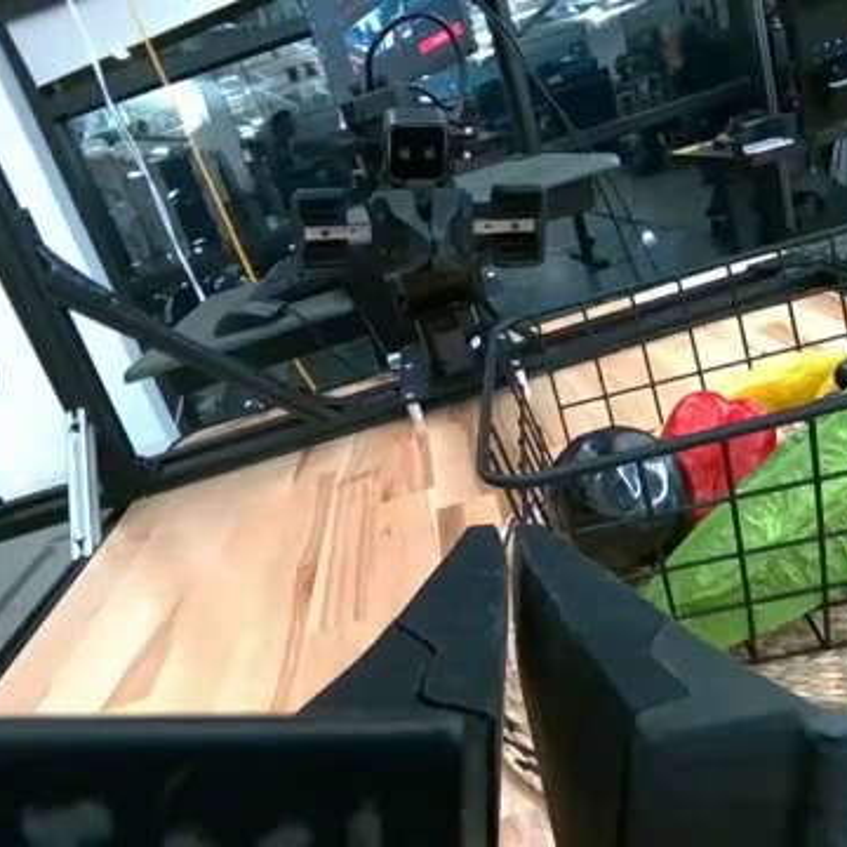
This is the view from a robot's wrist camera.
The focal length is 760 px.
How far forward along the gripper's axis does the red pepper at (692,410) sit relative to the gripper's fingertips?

0.250 m

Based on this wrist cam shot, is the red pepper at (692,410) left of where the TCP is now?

No

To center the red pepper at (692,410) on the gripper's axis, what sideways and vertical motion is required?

0.109 m right; 0.068 m down

